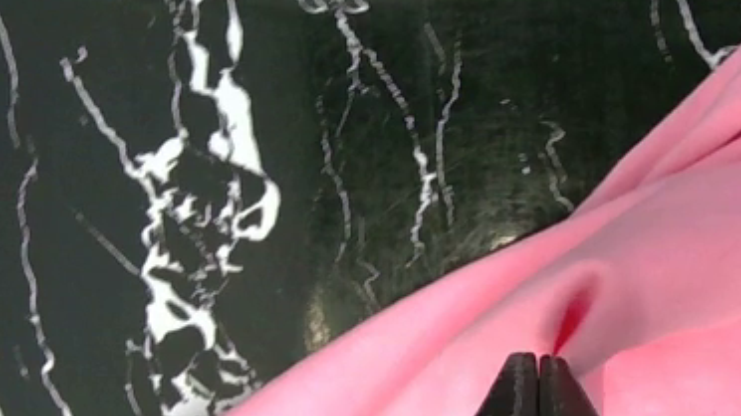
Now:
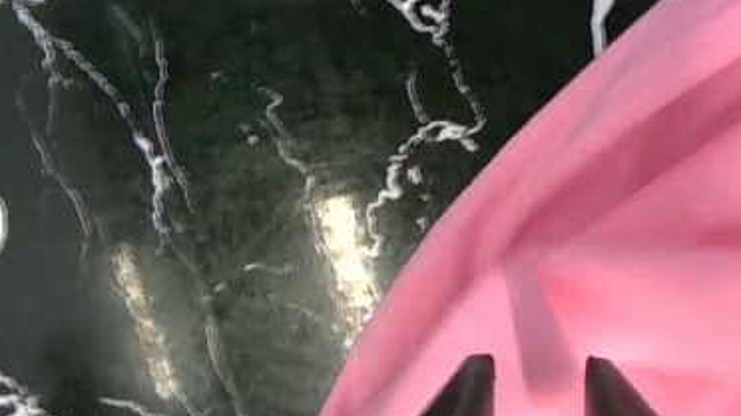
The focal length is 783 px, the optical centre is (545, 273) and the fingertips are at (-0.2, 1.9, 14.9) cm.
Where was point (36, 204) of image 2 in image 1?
[310, 200]
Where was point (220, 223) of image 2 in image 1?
[474, 248]
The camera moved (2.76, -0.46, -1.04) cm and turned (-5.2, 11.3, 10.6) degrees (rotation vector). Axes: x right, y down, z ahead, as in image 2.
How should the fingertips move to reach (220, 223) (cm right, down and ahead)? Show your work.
In image 1: (474, 248)
Lens distortion: small
Corrected for the turn = (474, 248) rotated by (5.2, -11.3, -10.6) degrees = (303, 203)
Disparity in x = 303 - 220 = 83 px
Pixels from centre = 303 - 545 = -242 px
Depth = (focal length * move right - pixels from centre * move ahead) / disparity = (783 * 2.76 - (-242) * (-1.04)) / 83 = (2161.08 - 251.68) / 83 = 1909.4 / 83 = 23.0 cm
Right of the camera = (x - centre x) * depth / focal length = (220 - 545) * 23.0 / 783 = -9.5 cm
Down from the camera = (y - centre y) * depth / focal length = (223 - 273) * 23.0 / 783 = -1.5 cm
Offset = (right, down, depth) - fingertips = (-9.5, -1.5, 23.0) - (-0.2, 1.9, 14.9) = (-9.3, -3.4, 8.1) cm
Would closing now pinch that exact spot? no
